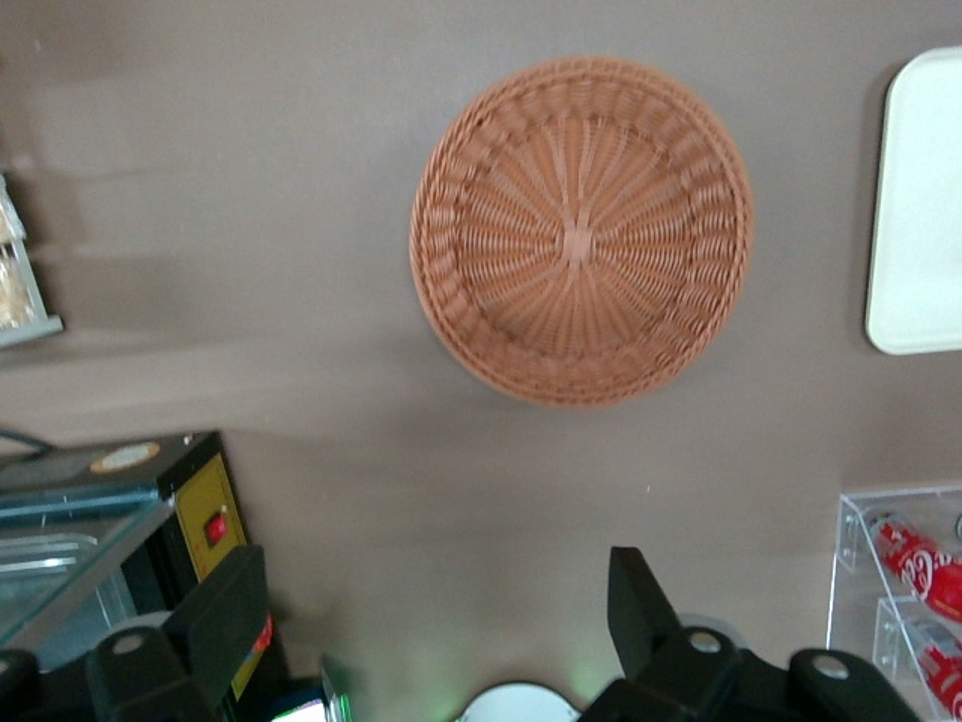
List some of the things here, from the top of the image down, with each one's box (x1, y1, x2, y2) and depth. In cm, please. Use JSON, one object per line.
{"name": "white tray", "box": [866, 47, 962, 355], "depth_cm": 56.0}
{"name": "round wicker basket", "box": [410, 57, 753, 406], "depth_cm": 53.9}
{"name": "white rack", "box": [0, 176, 63, 347], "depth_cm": 54.6}
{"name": "black and yellow machine", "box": [0, 432, 287, 722], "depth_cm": 45.7}
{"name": "white round object", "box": [90, 442, 161, 474], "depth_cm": 56.8}
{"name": "clear plastic container", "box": [827, 486, 962, 722], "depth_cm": 65.5}
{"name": "red soda bottle", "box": [866, 511, 962, 623], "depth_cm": 52.5}

